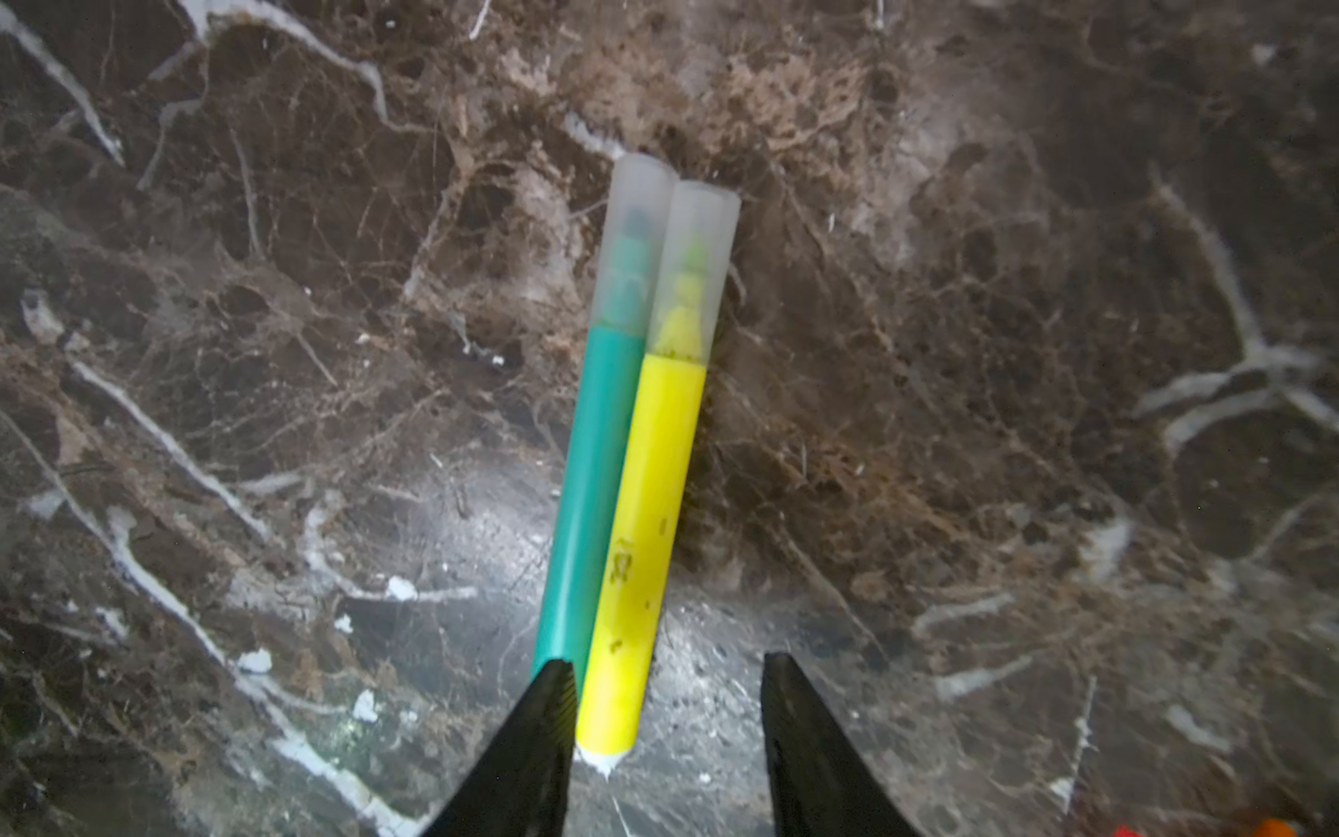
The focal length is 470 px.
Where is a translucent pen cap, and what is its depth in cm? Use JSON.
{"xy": [704, 207], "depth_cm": 10.2}
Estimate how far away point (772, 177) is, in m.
0.111
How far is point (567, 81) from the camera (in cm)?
11.5
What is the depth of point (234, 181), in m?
0.131
